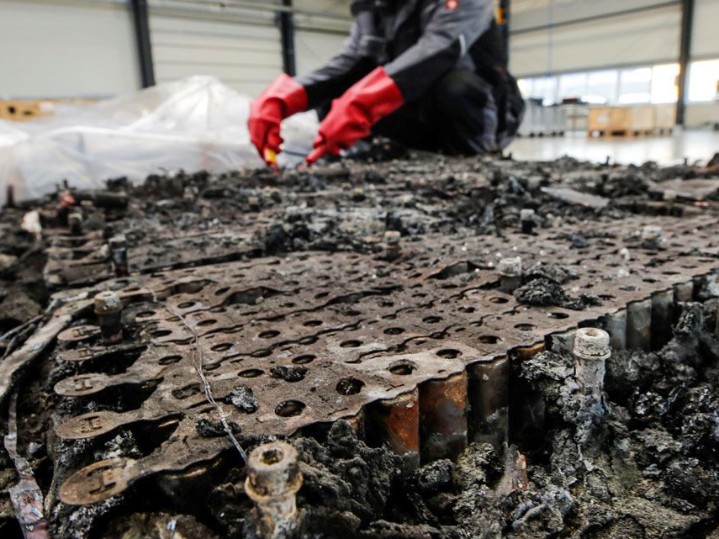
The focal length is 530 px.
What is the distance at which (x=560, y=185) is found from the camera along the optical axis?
8.18ft

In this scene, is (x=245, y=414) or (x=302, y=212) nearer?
(x=245, y=414)

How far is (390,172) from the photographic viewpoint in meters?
3.36

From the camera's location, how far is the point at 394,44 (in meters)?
4.31

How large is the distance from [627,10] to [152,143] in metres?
10.6

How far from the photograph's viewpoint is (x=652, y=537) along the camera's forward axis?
2.13 feet

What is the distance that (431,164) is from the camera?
3700 millimetres

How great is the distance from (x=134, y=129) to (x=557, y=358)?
3.86 metres

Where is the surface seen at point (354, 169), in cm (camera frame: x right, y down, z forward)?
(-2, -68, 356)

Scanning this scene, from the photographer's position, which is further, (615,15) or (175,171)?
(615,15)

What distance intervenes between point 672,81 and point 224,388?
12397 millimetres

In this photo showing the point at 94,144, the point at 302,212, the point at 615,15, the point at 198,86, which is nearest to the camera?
the point at 302,212

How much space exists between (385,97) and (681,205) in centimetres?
185

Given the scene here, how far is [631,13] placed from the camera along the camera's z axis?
33.4 ft

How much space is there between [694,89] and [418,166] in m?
9.42

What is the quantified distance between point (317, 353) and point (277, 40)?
12963 mm

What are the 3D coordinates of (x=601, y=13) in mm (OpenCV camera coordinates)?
(5373, -5678, 10716)

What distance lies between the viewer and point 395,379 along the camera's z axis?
766mm

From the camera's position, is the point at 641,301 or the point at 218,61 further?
the point at 218,61

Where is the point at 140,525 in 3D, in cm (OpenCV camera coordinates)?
(-22, 26, 61)

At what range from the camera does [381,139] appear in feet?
14.7

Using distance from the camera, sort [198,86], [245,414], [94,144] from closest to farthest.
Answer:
[245,414], [94,144], [198,86]

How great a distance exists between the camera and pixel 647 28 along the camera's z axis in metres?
10.0
